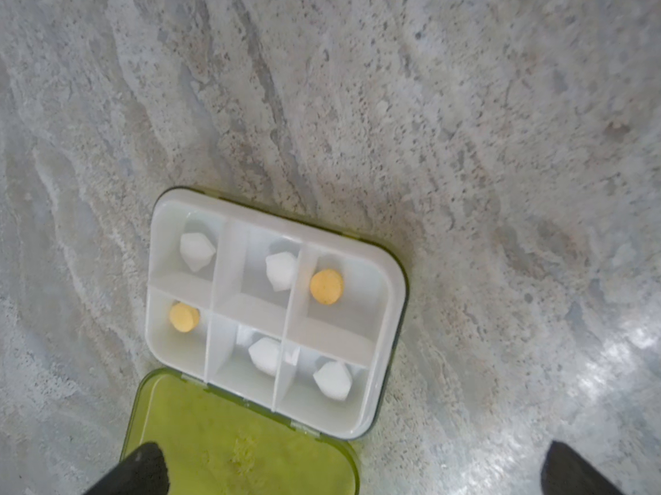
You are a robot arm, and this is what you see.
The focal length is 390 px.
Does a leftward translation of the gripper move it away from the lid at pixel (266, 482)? Nope
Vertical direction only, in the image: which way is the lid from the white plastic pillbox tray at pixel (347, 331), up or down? Down
